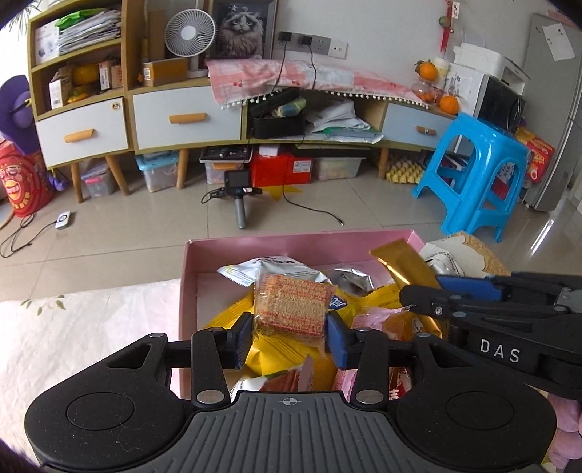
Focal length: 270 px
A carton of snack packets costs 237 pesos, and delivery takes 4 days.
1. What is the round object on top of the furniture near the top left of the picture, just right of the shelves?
It is a small fan.
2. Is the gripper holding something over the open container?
Yes, the gripper is holding a small wrapped packet above it.
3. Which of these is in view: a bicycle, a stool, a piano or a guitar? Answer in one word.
Stool
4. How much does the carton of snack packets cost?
237 pesos
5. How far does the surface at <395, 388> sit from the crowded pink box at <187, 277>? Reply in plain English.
About 18.1 cm.
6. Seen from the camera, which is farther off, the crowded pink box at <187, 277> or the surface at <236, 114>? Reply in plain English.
The surface at <236, 114> is deeper.
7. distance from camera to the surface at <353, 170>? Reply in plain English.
It's 113.3 cm away.
